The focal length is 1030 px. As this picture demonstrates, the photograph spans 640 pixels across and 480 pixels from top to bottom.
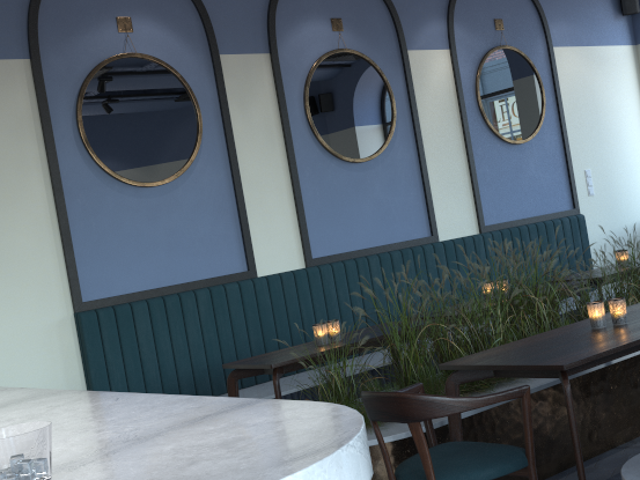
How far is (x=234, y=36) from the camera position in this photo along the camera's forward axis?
7.11 m

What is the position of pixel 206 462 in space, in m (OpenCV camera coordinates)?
(-0.16, 0.32, 1.51)

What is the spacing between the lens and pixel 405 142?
7952 millimetres

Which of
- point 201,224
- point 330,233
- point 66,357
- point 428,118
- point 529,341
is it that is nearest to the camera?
point 529,341

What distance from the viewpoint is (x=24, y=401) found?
104 inches

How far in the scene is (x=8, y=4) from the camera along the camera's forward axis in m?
6.20

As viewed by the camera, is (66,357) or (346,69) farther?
(346,69)

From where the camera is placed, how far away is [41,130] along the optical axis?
625cm

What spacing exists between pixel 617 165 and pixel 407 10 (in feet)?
9.15

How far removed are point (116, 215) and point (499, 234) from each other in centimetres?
333

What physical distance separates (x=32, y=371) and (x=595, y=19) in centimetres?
617

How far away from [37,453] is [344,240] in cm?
612

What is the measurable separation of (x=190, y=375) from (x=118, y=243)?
0.94 m

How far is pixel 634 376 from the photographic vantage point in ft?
17.9

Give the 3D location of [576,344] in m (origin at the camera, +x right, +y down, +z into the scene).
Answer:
(1.07, 0.44, 4.21)

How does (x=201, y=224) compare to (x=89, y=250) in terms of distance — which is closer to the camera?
(x=89, y=250)

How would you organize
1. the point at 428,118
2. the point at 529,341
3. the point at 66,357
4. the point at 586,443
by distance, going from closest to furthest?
the point at 529,341
the point at 586,443
the point at 66,357
the point at 428,118

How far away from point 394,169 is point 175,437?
6217 millimetres

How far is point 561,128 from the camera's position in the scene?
9.07m

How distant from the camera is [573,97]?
30.3 ft

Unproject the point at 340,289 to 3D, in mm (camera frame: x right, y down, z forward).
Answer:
(152, 356, 7353)

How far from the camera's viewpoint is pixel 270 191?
7.17 meters

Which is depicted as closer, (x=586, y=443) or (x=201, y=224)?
(x=586, y=443)
